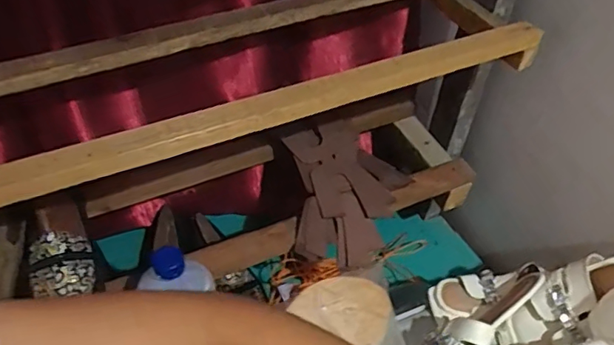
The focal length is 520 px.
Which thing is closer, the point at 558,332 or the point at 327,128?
the point at 558,332

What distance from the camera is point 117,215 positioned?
2.803 ft

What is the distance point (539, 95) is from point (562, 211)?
0.581ft

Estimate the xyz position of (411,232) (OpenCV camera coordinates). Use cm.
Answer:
(19.6, 11.3, 97.5)

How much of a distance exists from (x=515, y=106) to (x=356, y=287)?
0.463m

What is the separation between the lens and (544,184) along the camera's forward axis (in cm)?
79.4

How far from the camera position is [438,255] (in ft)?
3.035

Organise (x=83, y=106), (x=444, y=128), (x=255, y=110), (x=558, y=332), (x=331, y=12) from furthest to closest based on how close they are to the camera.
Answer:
1. (x=444, y=128)
2. (x=83, y=106)
3. (x=331, y=12)
4. (x=558, y=332)
5. (x=255, y=110)

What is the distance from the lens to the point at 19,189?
1.412 ft

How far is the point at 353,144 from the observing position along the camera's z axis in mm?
767

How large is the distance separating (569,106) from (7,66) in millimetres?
691

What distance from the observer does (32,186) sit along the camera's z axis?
43.3 centimetres

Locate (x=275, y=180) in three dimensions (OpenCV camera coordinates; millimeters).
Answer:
(-59, 15, 990)

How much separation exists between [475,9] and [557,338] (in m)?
0.445

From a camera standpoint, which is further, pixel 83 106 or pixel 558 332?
pixel 83 106

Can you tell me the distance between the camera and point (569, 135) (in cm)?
72.7

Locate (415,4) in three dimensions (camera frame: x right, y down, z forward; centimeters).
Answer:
(17.0, -26.4, 82.1)

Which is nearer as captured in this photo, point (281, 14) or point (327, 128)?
point (281, 14)

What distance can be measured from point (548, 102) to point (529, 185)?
0.150 m

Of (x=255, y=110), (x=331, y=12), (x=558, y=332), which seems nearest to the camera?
(x=255, y=110)

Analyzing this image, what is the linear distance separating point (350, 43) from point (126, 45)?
406 mm

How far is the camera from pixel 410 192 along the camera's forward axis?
787mm

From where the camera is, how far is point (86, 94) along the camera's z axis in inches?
29.53
